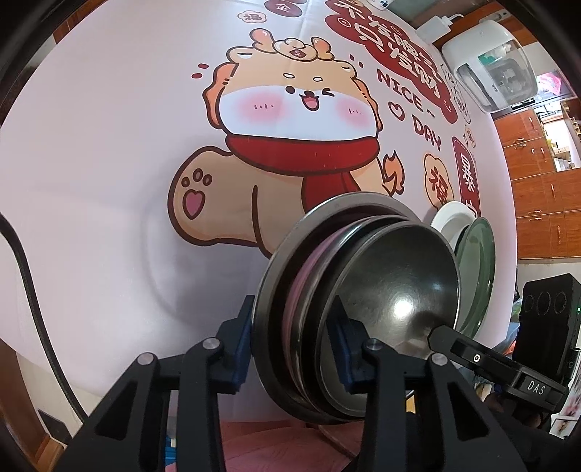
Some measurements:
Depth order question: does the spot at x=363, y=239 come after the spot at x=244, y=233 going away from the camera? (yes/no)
No

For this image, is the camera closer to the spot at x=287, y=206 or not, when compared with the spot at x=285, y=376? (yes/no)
No

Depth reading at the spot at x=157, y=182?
Approx. 5 inches

